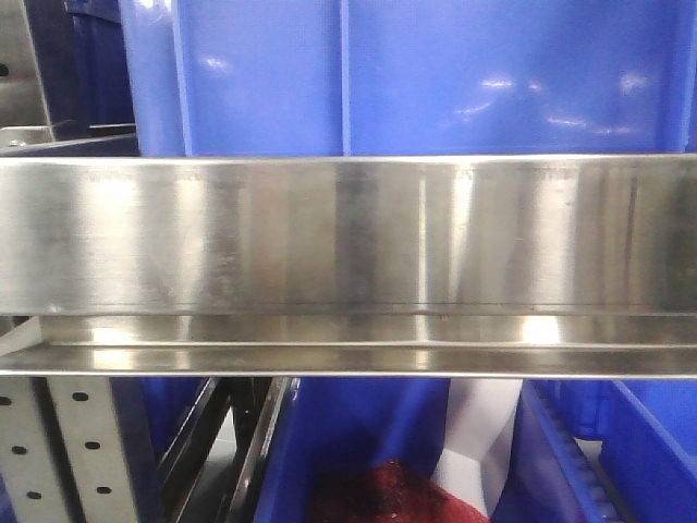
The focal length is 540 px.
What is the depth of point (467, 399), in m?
0.820
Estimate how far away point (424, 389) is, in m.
0.839
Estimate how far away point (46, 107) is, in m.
0.341
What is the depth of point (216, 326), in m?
0.272
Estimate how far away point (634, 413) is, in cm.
77.2
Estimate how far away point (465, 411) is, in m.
0.828
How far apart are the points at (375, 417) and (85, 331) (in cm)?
64.7
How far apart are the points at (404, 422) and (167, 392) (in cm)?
40.3
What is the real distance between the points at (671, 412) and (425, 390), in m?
0.406
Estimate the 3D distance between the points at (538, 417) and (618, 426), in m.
0.200
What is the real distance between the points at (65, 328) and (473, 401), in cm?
66.0
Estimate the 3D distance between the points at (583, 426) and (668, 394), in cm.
14.7
